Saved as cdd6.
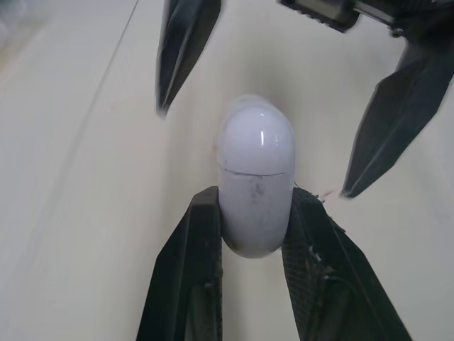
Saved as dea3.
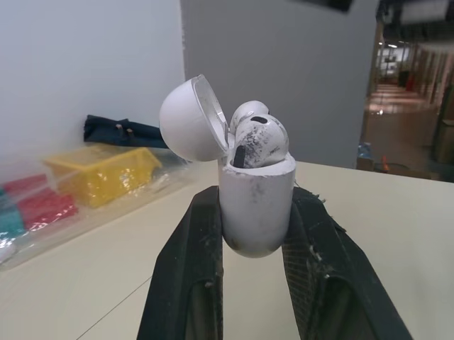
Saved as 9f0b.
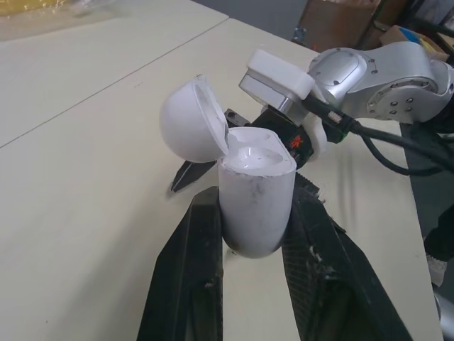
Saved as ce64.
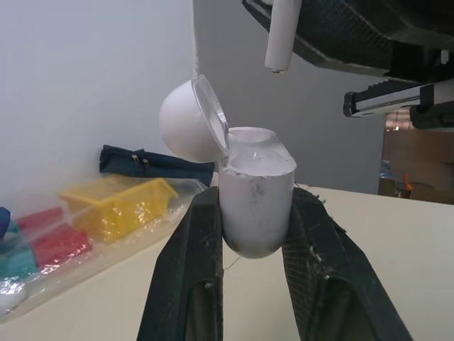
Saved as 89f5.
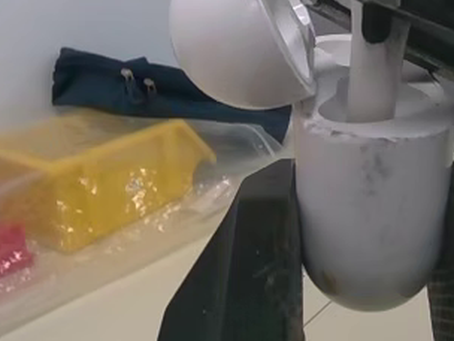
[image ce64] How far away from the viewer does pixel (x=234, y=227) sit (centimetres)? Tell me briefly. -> The camera is 7.6 centimeters from pixel (x=234, y=227).
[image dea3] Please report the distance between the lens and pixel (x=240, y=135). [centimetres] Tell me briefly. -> The depth is 7.1 centimeters.
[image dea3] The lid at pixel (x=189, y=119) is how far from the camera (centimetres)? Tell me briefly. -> The camera is 6.9 centimeters from the lid at pixel (x=189, y=119).
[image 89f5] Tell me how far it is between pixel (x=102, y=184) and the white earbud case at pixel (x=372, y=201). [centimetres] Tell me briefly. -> 41.8 centimeters or so.
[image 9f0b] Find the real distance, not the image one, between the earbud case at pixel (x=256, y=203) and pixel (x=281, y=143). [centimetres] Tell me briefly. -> Roughly 2.2 centimeters.
